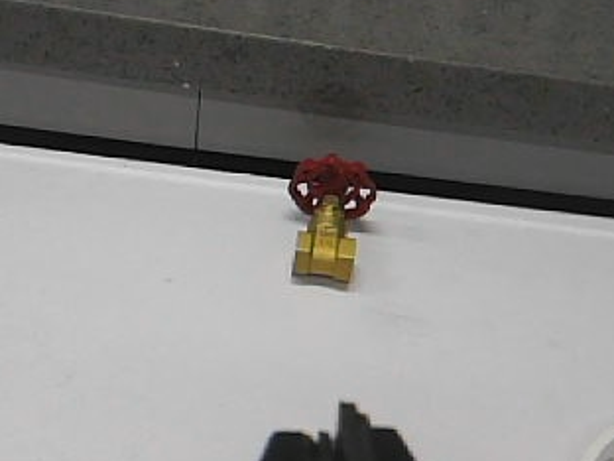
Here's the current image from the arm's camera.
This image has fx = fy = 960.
The depth at the spot at pixel <203, 290> is 52.3 cm.
The spot at pixel <132, 310> appears at a camera distance of 50.2 cm.
The image puts the spot at pixel <50, 410> at a depth of 43.9 cm.
The spot at pixel <50, 410> and the spot at pixel <302, 264> are 16.1 cm apart.
The image puts the spot at pixel <302, 264> at a depth of 53.4 cm.
Measured from the camera, the spot at pixel <611, 233> is 61.1 cm away.
The depth at the spot at pixel <272, 136> is 61.3 cm.
